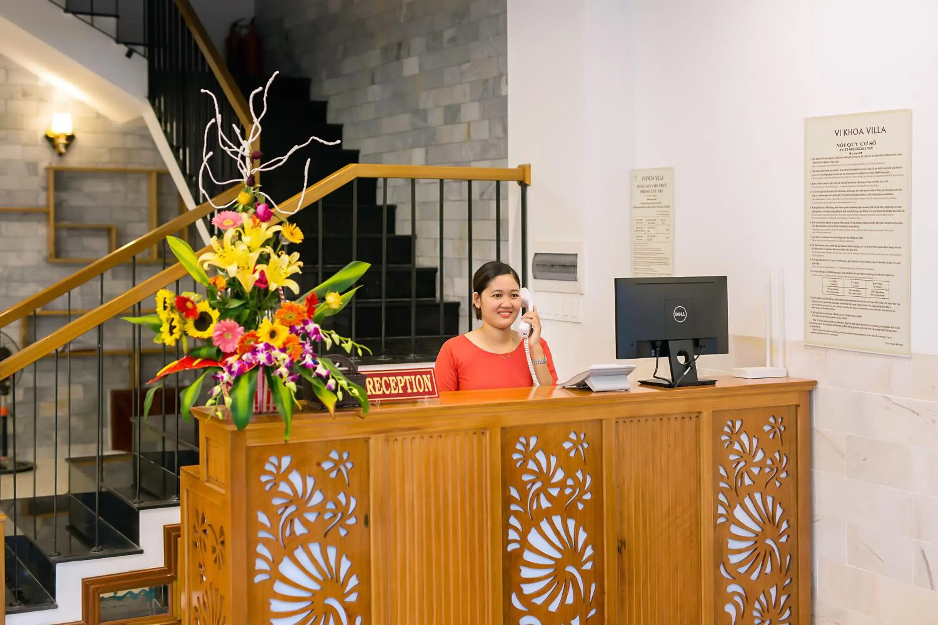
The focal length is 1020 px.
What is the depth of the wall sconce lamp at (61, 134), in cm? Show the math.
Edges: (60, 112), (60, 157)
True size ≈ 37.2 cm
Size in the image = 157 − 112 = 45 px
Distance = focal length × true size / size in the image = 1020 × 37.2 / 45 = 843.2 cm
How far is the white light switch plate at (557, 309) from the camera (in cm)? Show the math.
Edges: (534, 303), (582, 306)
True size ≈ 22.3 cm
Size in the image = √((582 − 534)² + (306 − 303)²) = 48 px
Distance = focal length × true size / size in the image = 1020 × 22.3 / 48 = 473.9 cm
